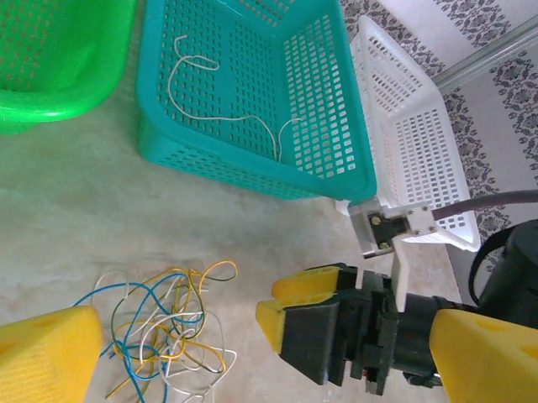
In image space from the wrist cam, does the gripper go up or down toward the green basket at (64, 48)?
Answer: up
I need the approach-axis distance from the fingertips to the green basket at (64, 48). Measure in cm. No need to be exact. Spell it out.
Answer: twenty-three centimetres
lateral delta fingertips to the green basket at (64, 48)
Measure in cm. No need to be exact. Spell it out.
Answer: seventeen centimetres left
